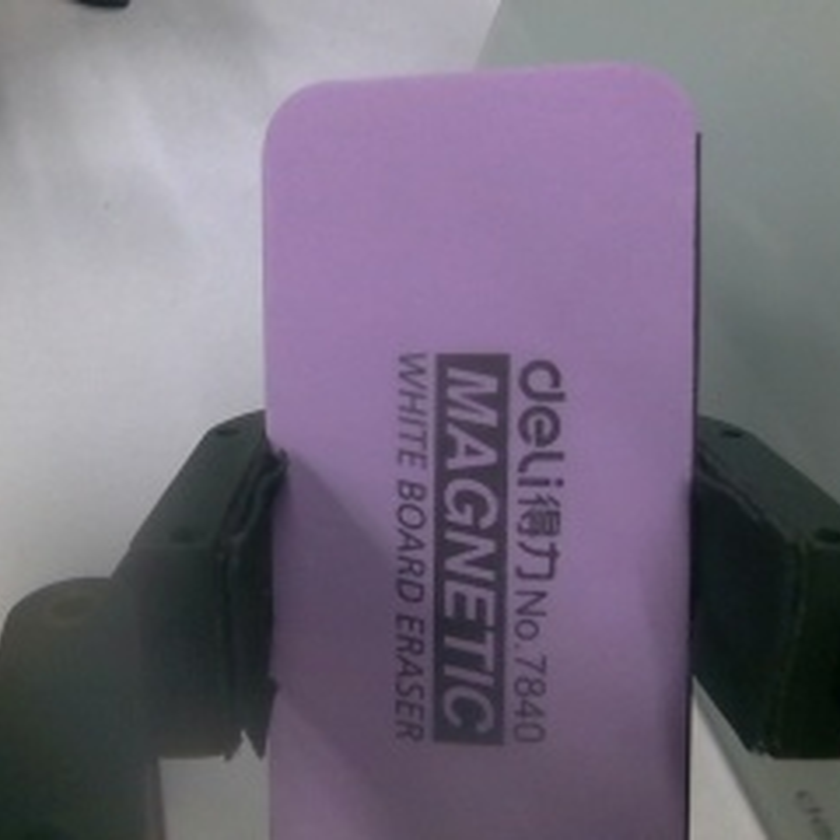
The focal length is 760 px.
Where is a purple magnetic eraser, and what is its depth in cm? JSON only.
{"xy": [481, 194], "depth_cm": 8.6}
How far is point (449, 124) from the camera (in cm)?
8.6
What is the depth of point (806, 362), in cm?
12.8
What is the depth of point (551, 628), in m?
0.086
